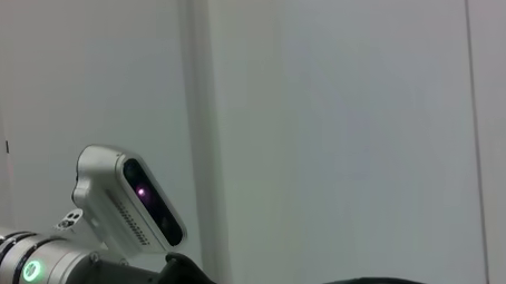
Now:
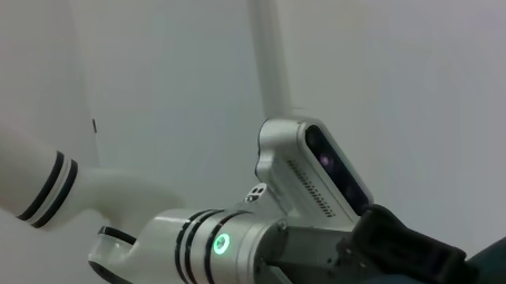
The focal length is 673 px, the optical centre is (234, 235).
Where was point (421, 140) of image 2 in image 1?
[337, 219]
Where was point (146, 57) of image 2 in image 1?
[68, 91]
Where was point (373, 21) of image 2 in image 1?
[297, 87]
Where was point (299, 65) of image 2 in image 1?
[225, 118]
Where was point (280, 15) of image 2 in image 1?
[210, 63]
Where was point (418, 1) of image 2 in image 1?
[340, 75]
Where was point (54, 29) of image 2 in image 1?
out of view
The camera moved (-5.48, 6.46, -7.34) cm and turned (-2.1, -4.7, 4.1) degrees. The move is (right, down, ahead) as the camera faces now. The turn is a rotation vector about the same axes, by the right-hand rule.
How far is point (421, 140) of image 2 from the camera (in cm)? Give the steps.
Match in image 1: (337, 219)
Lens distortion: small
Corrected for the turn = (337, 219) rotated by (2.1, 4.7, -4.1) degrees = (392, 184)
Parallax in y = 184 - 140 = 44 px
Pixels from centre = 184 - 235 = -51 px
Depth = (focal length * move down - pixels from centre * move ahead) / parallax = (673 * 6.46 - (-51) * (-7.34)) / 44 = (4347.58 - 374.34) / 44 = 3973.24 / 44 = 90.3 cm
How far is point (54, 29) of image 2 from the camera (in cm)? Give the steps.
Match in image 1: out of view, so can't triangulate
Depth ≈ 145.3 cm
